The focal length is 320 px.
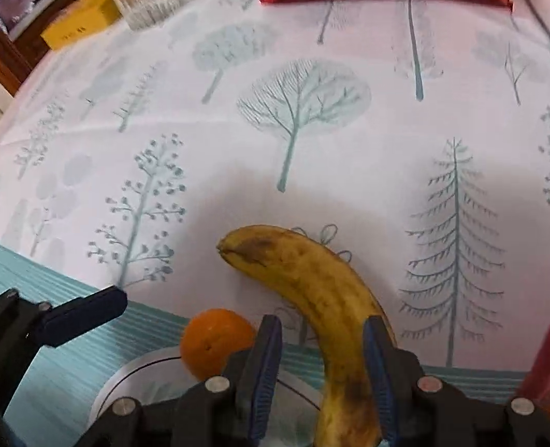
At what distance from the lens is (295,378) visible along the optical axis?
0.153 m

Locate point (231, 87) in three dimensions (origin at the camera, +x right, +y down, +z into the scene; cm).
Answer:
(-3.9, -11.3, 24.6)

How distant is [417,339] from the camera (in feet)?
0.481

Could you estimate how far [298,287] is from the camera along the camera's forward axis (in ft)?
0.472

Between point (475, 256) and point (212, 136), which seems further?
point (212, 136)

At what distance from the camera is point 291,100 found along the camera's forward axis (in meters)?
0.226

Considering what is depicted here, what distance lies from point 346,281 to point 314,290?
0.015 metres

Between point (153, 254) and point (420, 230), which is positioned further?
point (153, 254)

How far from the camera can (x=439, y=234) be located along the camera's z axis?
0.543ft

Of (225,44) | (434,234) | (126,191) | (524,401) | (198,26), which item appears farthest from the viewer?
(198,26)

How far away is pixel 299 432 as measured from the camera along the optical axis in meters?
0.140

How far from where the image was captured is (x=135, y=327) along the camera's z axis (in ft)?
0.599

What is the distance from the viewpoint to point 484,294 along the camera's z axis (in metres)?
0.146

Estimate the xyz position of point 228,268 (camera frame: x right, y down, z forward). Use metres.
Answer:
(-0.028, 0.026, 0.185)

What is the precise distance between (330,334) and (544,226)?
15.8 centimetres

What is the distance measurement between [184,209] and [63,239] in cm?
12.4

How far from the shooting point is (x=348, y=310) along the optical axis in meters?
0.132

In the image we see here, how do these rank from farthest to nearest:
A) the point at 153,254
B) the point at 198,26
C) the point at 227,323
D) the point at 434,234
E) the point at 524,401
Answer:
the point at 198,26, the point at 153,254, the point at 434,234, the point at 227,323, the point at 524,401

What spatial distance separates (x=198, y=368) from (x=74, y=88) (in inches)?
15.10

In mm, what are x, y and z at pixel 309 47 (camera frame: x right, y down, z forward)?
(25, -157, 250)

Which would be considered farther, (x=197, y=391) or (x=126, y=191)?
(x=126, y=191)

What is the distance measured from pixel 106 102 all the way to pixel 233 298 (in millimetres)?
256
